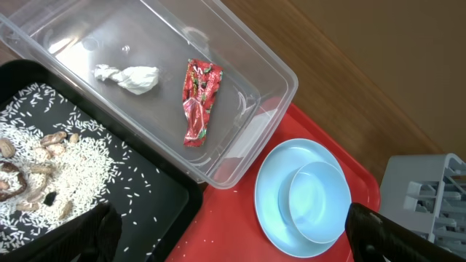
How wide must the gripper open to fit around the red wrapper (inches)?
1.7
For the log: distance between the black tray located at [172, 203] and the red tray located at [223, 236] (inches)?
3.5
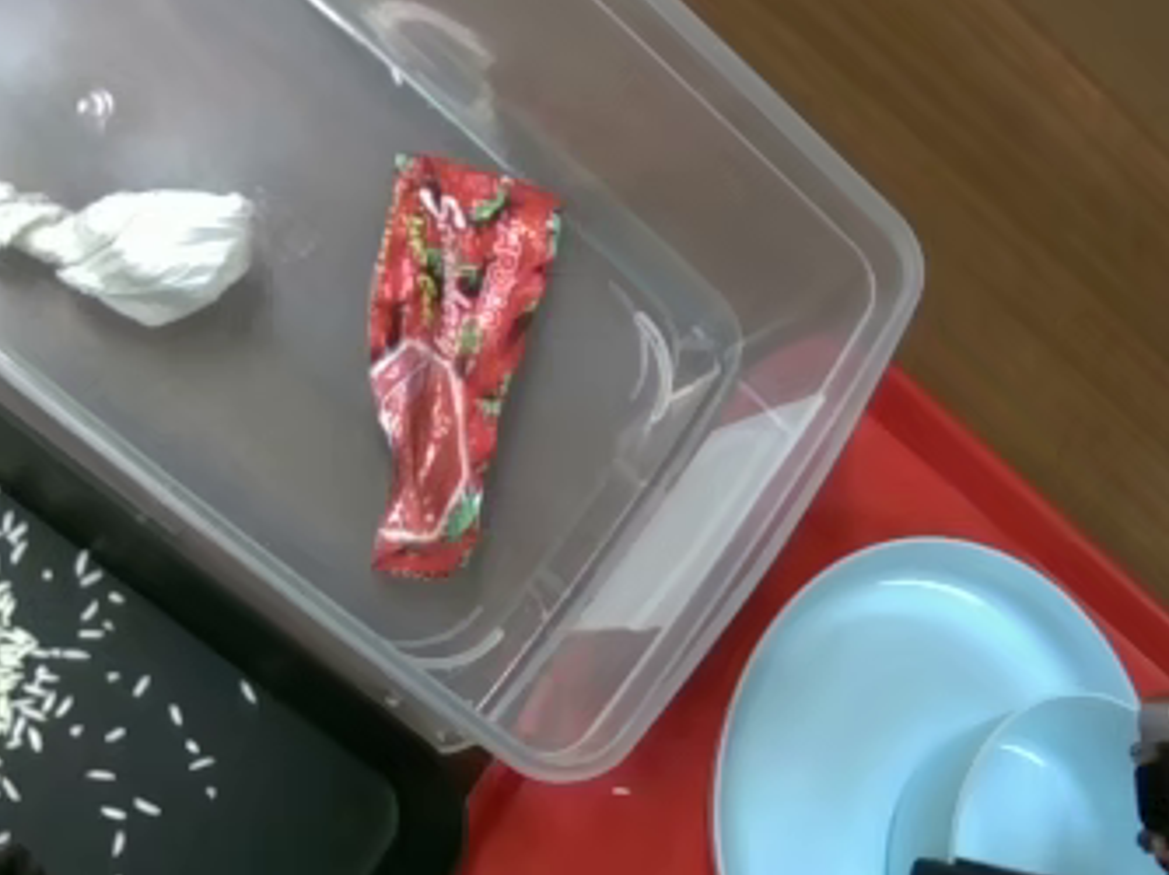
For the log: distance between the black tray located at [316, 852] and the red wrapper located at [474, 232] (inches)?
7.6
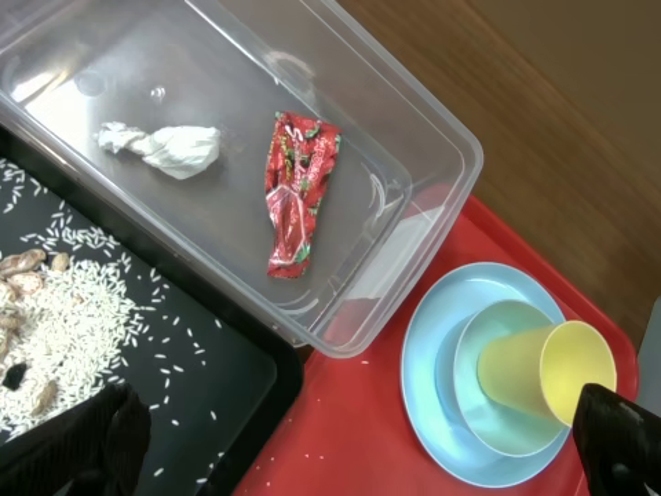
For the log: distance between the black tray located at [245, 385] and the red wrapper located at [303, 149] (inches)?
7.3
